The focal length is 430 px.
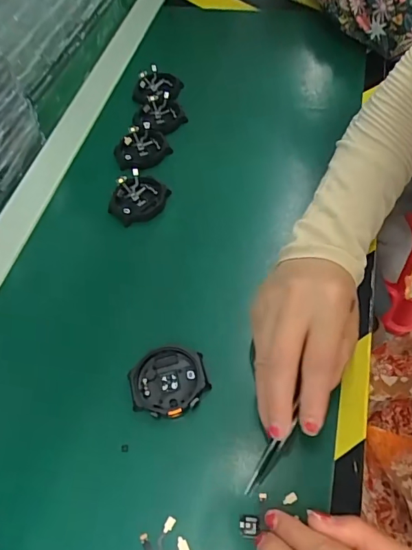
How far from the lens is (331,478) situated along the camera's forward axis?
0.264 meters

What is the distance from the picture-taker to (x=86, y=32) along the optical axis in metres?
0.565

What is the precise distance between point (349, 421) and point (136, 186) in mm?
268

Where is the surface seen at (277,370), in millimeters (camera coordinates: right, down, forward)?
(41, 55, 250)

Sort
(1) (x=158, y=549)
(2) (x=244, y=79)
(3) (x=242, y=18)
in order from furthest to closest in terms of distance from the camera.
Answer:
(2) (x=244, y=79), (3) (x=242, y=18), (1) (x=158, y=549)

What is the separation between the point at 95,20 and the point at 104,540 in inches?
23.22

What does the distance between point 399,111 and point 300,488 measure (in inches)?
10.83

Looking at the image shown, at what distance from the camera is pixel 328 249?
0.991 ft

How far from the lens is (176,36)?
0.575 metres

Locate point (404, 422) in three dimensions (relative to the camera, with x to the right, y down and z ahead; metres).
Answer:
(0.194, 0.144, 0.424)

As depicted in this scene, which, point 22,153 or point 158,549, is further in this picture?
point 22,153

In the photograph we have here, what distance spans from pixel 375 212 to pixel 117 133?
1.001 feet

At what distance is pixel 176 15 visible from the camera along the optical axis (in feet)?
1.816

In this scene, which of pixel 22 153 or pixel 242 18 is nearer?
pixel 22 153

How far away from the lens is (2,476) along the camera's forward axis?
287 mm

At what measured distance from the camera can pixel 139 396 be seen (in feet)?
0.975

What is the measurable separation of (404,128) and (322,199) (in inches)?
3.25

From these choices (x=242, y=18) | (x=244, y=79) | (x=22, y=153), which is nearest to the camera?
(x=22, y=153)

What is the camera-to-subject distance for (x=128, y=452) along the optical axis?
0.286 meters

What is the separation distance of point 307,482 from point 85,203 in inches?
15.94

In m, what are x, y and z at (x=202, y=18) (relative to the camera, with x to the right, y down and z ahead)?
(-0.004, -0.330, 0.559)

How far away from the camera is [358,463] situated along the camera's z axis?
0.878ft

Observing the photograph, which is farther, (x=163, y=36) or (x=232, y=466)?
(x=163, y=36)
